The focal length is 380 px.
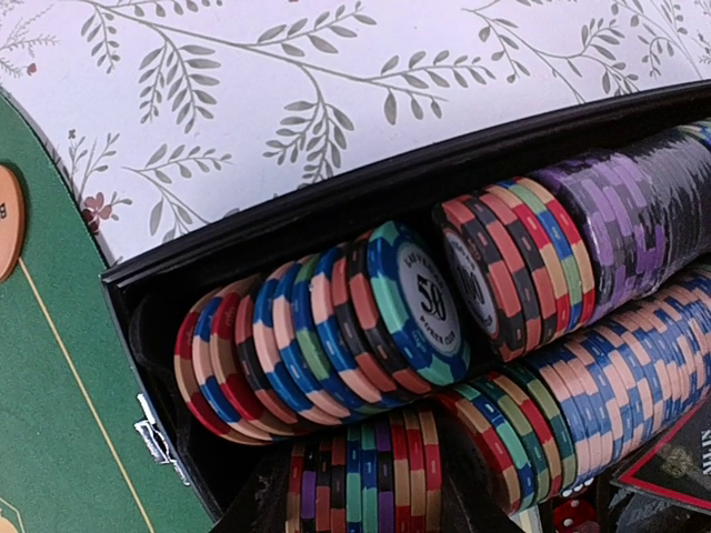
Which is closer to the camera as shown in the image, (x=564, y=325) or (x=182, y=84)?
(x=564, y=325)

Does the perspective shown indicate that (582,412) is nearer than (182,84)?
Yes

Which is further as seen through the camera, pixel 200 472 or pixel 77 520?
pixel 77 520

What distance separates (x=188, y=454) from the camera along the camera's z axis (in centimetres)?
7.0

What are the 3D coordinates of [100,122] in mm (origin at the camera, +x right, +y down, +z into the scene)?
(-90, -49, 105)

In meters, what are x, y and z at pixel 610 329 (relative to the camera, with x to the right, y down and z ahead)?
(0.065, 0.017, 0.081)

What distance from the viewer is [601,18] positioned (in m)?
0.106

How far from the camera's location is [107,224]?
0.107 meters

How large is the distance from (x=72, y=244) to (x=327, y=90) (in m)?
0.099

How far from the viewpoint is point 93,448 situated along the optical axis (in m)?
0.108

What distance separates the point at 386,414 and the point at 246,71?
0.107 meters

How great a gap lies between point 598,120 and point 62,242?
167 mm

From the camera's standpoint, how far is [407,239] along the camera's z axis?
0.286ft

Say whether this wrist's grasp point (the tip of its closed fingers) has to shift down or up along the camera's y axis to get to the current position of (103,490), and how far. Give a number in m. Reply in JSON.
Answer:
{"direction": "down", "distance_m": 0.037}

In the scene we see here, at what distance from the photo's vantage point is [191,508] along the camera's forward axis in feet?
0.358

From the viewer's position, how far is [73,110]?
0.104m

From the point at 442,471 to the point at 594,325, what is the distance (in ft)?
0.175

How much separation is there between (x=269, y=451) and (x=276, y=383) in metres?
0.030

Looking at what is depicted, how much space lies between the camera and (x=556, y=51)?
10.7cm

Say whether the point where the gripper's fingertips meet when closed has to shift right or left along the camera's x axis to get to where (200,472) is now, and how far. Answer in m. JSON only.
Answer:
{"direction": "left", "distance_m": 0.036}

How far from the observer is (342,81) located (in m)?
0.106

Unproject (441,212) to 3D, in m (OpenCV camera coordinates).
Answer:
(0.018, -0.011, 0.081)

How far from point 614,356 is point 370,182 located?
70mm

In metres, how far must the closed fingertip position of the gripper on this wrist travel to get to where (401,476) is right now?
0.025

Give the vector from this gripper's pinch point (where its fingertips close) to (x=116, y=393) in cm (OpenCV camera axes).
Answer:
(-8.4, -0.8, 1.3)
